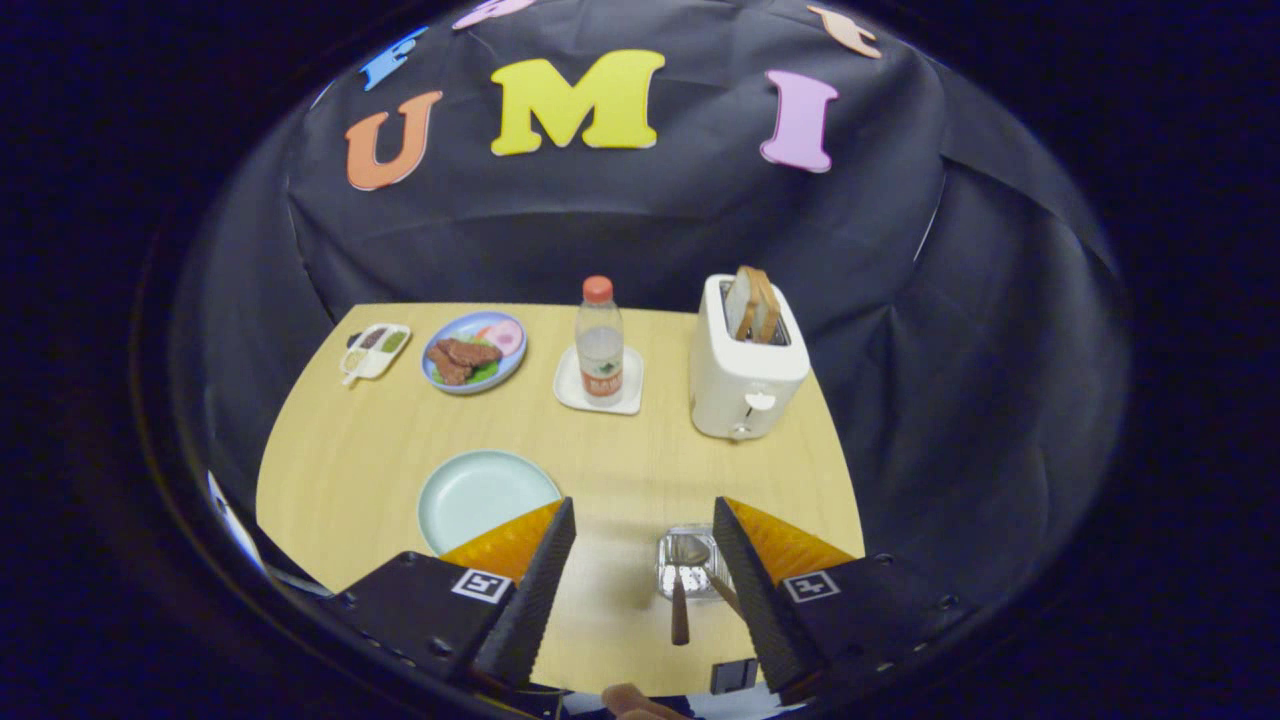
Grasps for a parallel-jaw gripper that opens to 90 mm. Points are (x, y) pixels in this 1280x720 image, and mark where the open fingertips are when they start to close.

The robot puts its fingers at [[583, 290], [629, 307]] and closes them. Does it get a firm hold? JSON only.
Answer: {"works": true}

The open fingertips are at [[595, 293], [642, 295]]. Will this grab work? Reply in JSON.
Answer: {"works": false, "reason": "finger_hits_object"}

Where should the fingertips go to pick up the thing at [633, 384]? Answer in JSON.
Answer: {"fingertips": [[575, 299], [622, 301]]}

